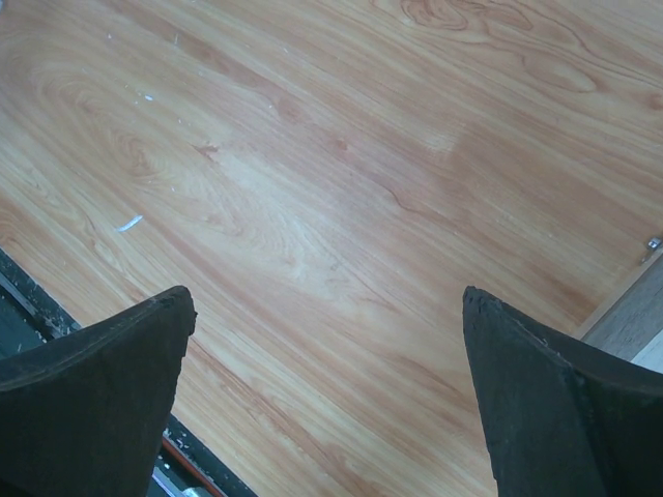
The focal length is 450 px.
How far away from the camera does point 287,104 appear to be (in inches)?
12.55

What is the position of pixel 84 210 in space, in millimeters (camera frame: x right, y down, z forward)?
(-221, -34, 399)

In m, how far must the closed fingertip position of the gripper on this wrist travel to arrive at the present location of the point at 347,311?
0.162

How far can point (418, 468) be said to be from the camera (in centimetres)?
29.5

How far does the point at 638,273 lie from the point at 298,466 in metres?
0.260

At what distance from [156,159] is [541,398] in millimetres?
350

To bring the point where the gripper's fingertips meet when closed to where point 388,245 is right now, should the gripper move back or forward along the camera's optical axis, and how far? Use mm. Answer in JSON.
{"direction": "forward", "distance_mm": 146}

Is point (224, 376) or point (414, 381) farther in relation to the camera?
point (224, 376)

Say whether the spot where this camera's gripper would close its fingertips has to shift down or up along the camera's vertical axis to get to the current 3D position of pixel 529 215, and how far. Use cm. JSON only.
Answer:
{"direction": "up", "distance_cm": 3.7}

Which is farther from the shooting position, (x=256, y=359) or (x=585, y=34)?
(x=256, y=359)

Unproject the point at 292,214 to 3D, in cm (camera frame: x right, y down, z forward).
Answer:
(-2.8, -2.4, 32.1)

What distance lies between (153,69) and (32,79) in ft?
0.478

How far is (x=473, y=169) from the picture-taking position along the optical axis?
27.3 cm

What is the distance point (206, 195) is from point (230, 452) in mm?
204

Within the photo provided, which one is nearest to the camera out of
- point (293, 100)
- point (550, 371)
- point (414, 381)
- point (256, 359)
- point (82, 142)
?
point (550, 371)

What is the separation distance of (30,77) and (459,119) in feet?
1.305

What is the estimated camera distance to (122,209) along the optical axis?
1.253ft

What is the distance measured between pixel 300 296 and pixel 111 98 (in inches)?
9.46

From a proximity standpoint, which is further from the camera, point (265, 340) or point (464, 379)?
point (265, 340)

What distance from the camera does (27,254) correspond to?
1.413 ft

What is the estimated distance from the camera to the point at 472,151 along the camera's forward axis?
0.894 feet

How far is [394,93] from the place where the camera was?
0.289m

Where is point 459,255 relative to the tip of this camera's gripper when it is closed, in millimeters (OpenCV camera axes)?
(83, -13, 129)

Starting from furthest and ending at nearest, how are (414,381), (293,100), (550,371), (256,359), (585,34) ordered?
(256,359)
(293,100)
(414,381)
(585,34)
(550,371)

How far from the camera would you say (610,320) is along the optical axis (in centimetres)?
22.9

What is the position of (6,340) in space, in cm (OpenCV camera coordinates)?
(-32.2, 9.1, 44.3)

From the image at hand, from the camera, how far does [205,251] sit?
35.2 cm
